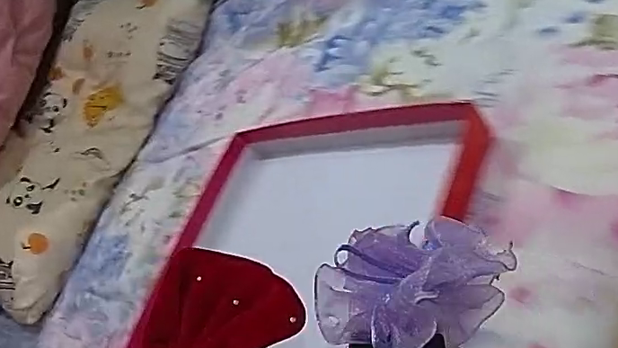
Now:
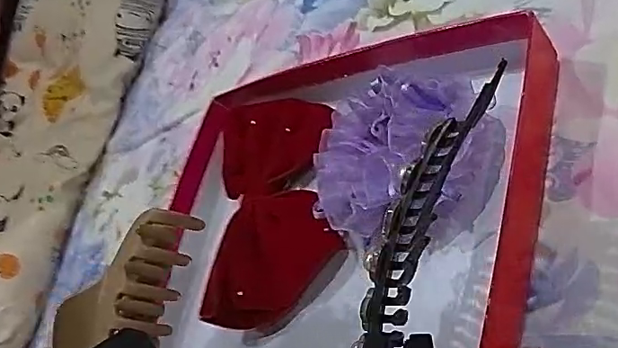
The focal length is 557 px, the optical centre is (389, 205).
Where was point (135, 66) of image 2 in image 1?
[170, 89]
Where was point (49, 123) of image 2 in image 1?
[88, 127]
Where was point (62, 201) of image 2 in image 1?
[93, 196]
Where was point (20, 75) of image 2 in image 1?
[65, 80]
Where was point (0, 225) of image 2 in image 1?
[34, 208]
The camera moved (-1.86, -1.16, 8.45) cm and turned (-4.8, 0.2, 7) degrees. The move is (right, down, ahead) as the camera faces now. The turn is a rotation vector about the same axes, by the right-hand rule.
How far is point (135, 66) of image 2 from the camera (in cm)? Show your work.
In image 1: (170, 89)
Lens distortion: too large to triangulate
Estimated depth ≈ 51.6 cm
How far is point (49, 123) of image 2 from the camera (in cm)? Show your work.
In image 1: (88, 127)
Lens distortion: too large to triangulate
Estimated depth ≈ 51.2 cm
